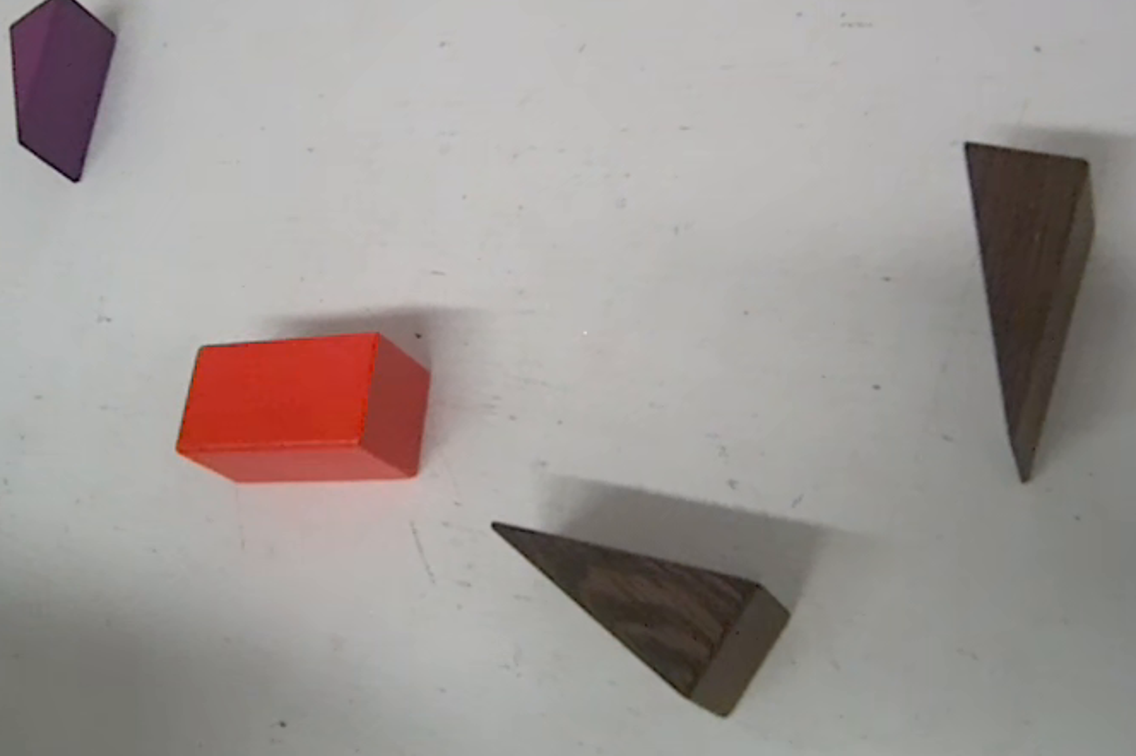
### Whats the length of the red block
2.6 inches.

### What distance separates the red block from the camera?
11.8 inches.

